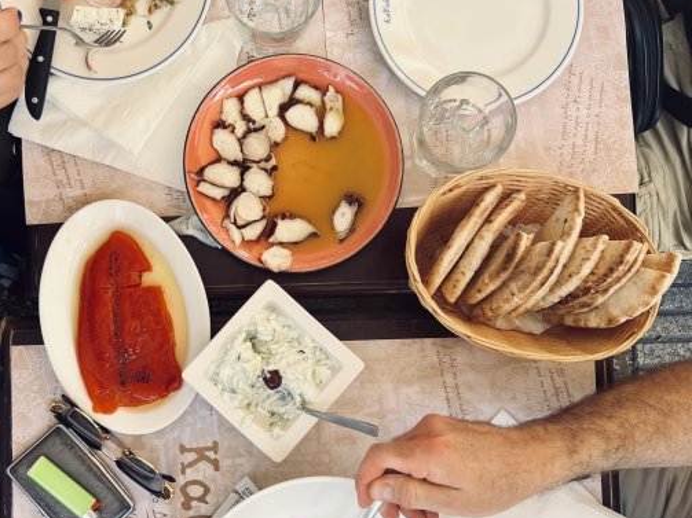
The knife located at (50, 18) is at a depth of 116 cm.
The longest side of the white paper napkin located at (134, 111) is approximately 23 cm.
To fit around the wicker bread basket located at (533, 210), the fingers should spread 23 cm.
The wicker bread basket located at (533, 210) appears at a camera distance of 113 cm.
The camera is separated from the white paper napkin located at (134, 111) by 117 cm.
